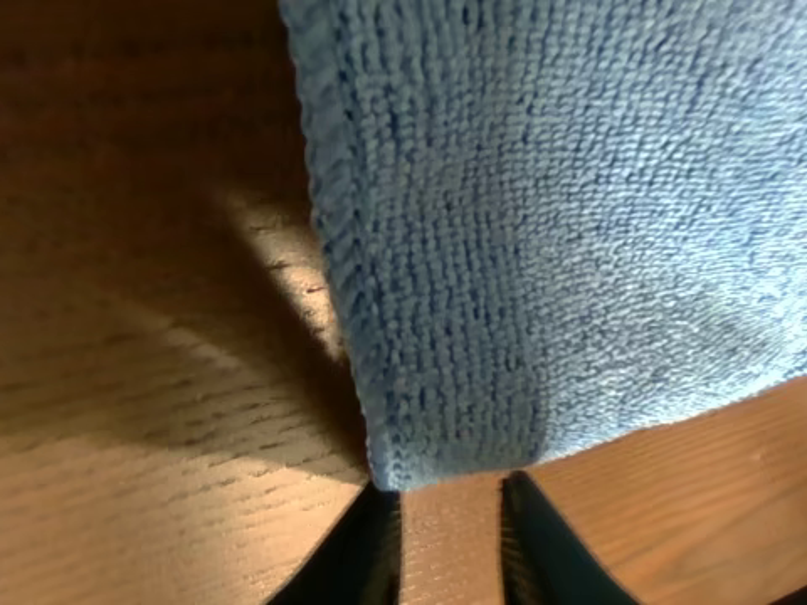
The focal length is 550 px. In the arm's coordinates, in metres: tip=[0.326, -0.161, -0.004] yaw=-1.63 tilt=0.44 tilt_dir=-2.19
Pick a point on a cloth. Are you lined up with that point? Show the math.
Cloth: at (644, 187)
Going straight down, the gripper lands at: (423, 465)
Error right in the picture ≈ 0.030 m
Error up in the picture ≈ 0.053 m
Picture right, in the arm's axes = (cos(yaw), sin(yaw)) = (cos(-1.63), sin(-1.63)) = (-0.059, -0.998)
Picture up, in the arm's axes = (-sin(yaw), cos(yaw)) = (0.998, -0.059)
Move = error right × picture right + error up × picture up = 0.030 × (-0.059, -0.998) + 0.053 × (0.998, -0.059) = (0.051, -0.033) m
New position = tip + move = (0.326, -0.161) + (0.051, -0.033) = (0.377, -0.194) m
Length of the move = √(0.051² + (-0.033)²) = 0.061 m
Lined up (within 0.02 m)? 0.061 ≥ 0.02, so no
